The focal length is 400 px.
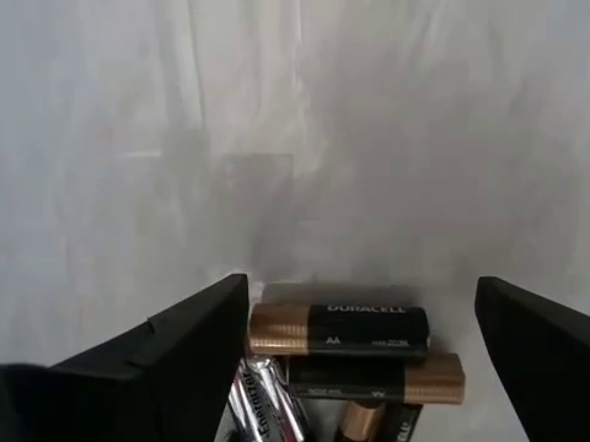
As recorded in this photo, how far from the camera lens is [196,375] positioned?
0.075 meters

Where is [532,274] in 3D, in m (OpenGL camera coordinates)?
(0.069, -0.016, -0.112)

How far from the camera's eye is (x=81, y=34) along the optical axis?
108 mm

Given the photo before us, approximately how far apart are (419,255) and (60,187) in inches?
4.29

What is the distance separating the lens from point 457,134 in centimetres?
10.4

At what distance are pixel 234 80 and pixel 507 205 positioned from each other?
0.082m

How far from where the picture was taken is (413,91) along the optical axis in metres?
0.102

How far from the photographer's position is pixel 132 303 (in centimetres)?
13.1

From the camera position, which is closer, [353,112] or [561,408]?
[561,408]

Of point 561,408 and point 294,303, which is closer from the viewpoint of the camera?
point 561,408

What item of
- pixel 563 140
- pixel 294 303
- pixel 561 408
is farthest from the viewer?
pixel 294 303

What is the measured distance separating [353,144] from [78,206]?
85 millimetres

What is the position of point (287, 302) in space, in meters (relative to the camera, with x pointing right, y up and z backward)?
(-0.002, -0.025, -0.124)

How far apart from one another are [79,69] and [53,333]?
88 millimetres

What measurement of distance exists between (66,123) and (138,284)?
0.052 meters

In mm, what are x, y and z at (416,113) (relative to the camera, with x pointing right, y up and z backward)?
(32, 28, -104)

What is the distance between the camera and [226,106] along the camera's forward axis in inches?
4.30

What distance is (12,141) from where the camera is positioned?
0.120m

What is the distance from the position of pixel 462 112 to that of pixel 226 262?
7.9cm

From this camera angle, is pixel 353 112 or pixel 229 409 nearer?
pixel 353 112

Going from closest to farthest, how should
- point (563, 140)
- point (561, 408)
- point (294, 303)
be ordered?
point (561, 408)
point (563, 140)
point (294, 303)

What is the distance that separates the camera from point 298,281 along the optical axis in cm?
12.2

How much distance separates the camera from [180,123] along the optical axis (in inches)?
4.42
